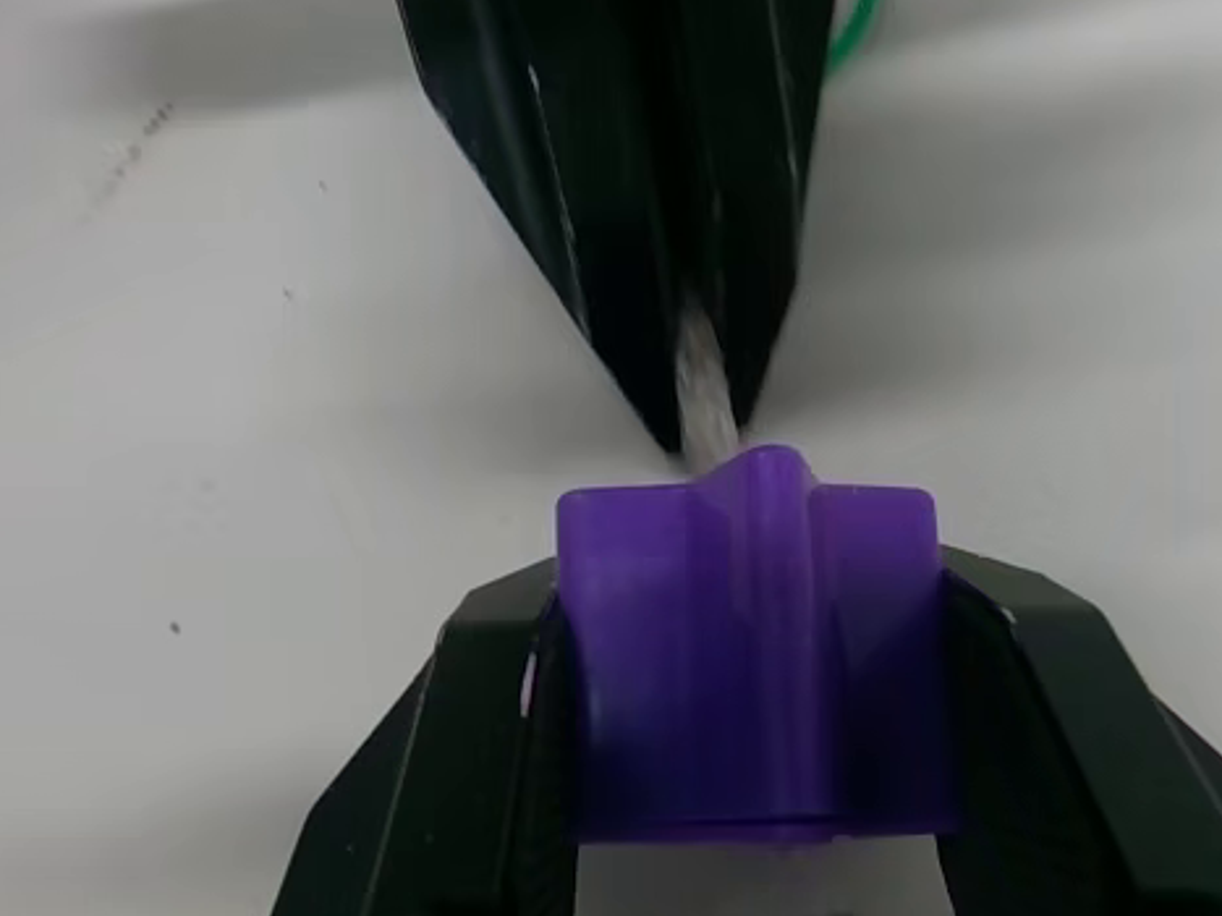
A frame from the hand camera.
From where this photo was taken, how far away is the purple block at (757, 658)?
8 centimetres from the camera.

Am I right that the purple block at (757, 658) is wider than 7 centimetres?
no

